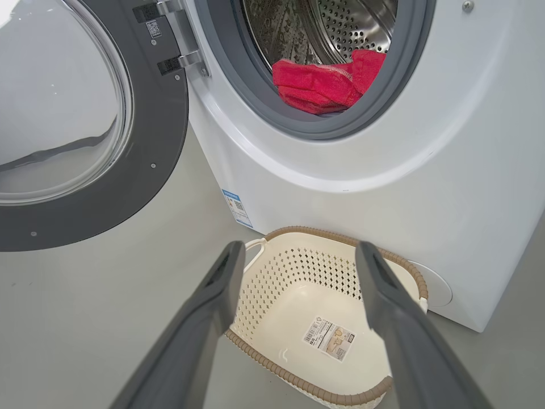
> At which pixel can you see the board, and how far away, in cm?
not in the image
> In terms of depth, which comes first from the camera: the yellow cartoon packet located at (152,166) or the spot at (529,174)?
no yellow cartoon packet in this image
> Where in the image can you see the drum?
(348,17)
